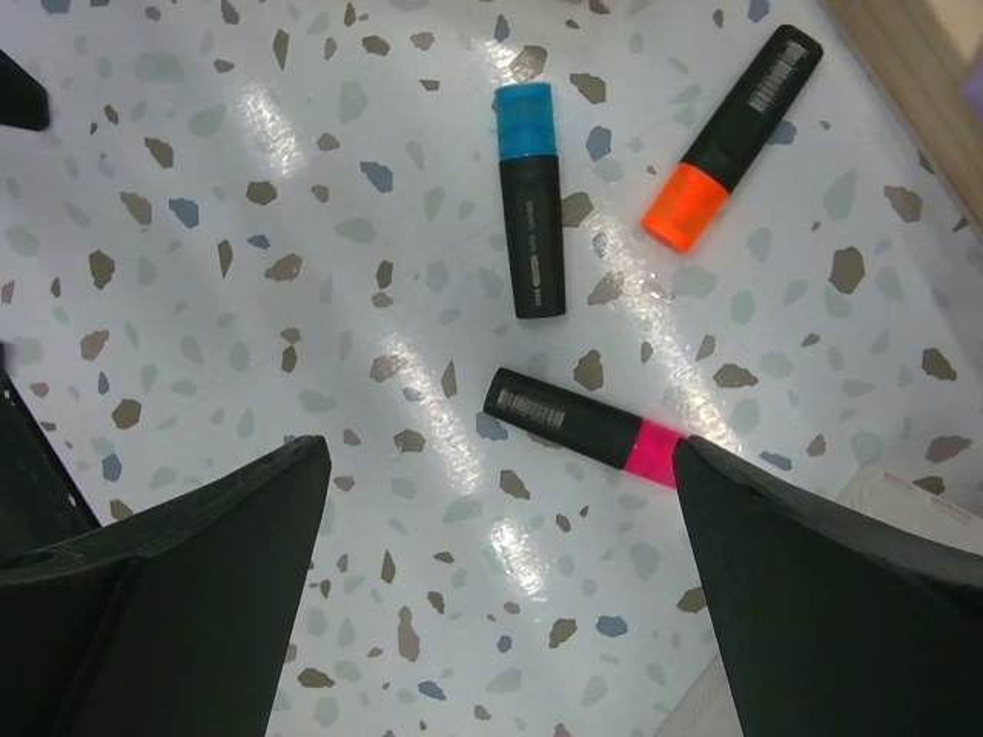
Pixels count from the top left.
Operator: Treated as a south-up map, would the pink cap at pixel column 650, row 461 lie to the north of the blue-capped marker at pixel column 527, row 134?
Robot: yes
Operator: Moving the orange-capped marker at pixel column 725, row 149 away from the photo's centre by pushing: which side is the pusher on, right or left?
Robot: left
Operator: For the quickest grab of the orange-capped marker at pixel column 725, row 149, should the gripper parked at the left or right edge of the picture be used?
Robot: right
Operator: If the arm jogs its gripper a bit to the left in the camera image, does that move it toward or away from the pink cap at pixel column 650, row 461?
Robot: away from
